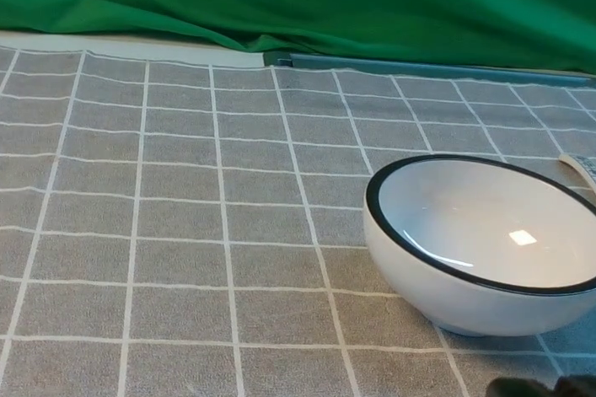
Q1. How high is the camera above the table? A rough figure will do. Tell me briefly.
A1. It's 9 in up.

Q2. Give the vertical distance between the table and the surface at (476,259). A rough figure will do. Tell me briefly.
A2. Its height is 1 in.

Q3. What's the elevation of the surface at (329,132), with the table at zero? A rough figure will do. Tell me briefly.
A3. It's 0 in up.

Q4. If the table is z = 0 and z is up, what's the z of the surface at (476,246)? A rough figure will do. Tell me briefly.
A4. It's 1 in up.

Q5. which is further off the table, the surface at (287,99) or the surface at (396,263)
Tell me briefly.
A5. It's the surface at (396,263).

